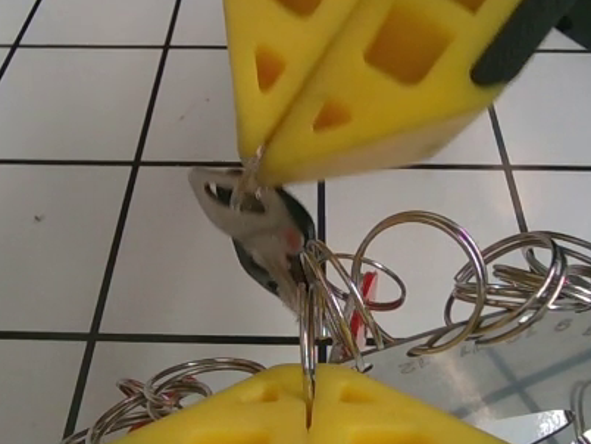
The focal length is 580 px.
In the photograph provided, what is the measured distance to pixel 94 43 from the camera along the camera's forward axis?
0.375 metres

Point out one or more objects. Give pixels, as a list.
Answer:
- small blurred metal key (249, 222)

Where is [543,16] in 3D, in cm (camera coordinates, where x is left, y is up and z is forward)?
(-3.5, 2.9, 8.0)

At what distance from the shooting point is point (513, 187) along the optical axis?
30.4 cm

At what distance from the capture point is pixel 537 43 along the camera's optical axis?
81 mm

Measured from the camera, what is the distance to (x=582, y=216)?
0.292 metres

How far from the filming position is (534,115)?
1.096ft

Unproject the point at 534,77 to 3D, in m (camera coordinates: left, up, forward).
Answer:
(-0.148, 0.090, 0.353)

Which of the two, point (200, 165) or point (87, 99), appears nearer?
point (200, 165)

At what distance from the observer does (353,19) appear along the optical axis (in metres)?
0.085

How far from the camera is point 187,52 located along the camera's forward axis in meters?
0.369

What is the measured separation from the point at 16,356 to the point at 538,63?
13.12 inches

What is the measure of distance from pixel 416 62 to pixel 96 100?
29.3 cm

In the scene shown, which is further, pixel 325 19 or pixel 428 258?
pixel 428 258

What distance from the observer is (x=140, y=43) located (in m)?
0.375

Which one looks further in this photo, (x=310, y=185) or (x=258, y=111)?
(x=310, y=185)

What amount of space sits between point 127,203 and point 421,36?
0.239 m

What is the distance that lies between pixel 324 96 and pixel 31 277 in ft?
0.761
